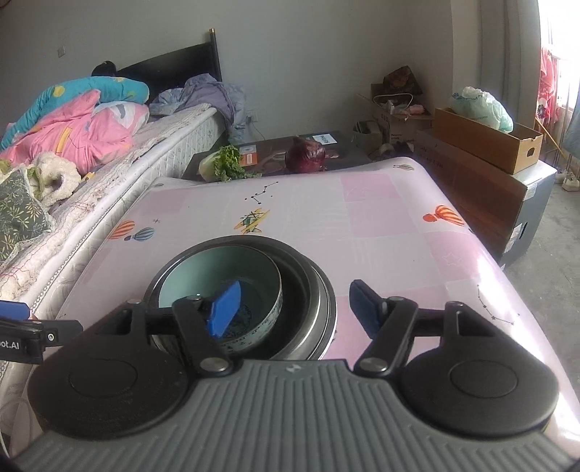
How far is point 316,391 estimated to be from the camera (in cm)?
4.8

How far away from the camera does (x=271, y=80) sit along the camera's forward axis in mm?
1701

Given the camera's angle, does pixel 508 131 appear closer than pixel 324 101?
Yes

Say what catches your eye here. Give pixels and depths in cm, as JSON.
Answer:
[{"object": "green bowl", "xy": [202, 273], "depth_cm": 27.1}, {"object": "table", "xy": [381, 218], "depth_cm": 40.9}]

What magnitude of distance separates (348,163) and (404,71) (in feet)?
4.19

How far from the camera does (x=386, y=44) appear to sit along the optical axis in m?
1.51

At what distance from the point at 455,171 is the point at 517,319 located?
807mm

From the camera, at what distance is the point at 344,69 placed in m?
1.65

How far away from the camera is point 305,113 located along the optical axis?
6.026 feet

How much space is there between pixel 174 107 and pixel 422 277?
1420mm

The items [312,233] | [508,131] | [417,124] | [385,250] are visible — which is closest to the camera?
[385,250]

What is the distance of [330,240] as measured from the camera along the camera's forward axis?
38.1 centimetres

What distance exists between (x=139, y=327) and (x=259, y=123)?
77.47 inches

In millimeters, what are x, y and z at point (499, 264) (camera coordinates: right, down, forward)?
(765, 158, 789)

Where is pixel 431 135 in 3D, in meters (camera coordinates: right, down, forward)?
(0.561, -0.350, 0.963)

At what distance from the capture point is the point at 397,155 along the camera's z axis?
149.0cm

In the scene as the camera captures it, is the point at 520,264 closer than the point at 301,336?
No

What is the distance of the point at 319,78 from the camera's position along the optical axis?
169.8cm
